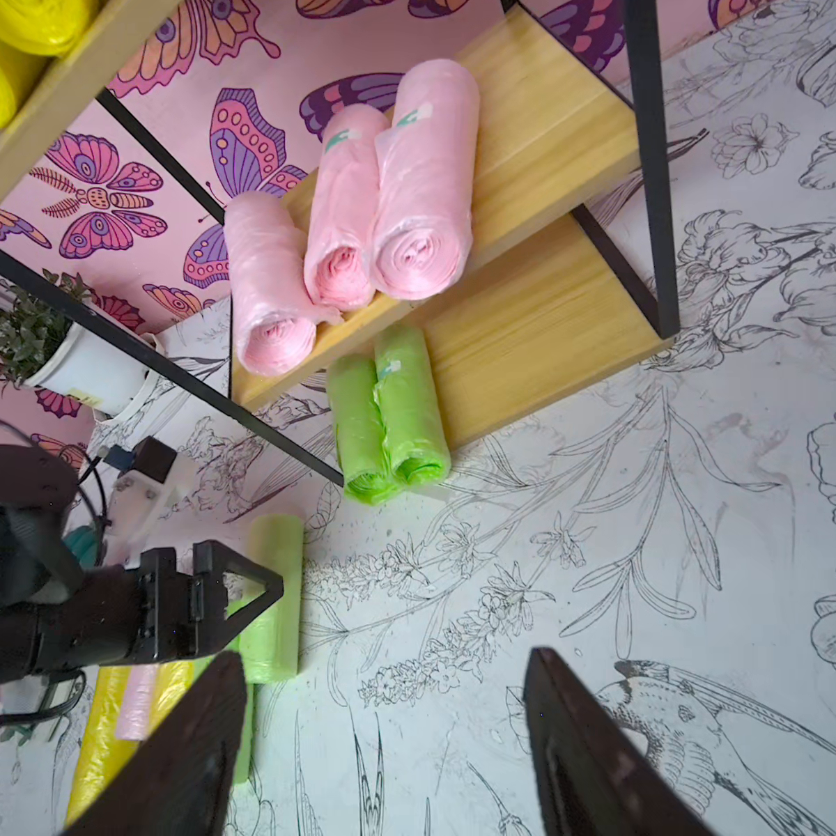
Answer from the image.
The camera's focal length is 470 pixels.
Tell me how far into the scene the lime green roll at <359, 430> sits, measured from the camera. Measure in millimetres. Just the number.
409
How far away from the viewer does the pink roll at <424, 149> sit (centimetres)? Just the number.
25.2
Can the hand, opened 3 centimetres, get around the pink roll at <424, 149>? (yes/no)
no
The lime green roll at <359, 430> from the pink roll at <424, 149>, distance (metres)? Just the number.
0.219
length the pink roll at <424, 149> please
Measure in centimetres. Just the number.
13.3
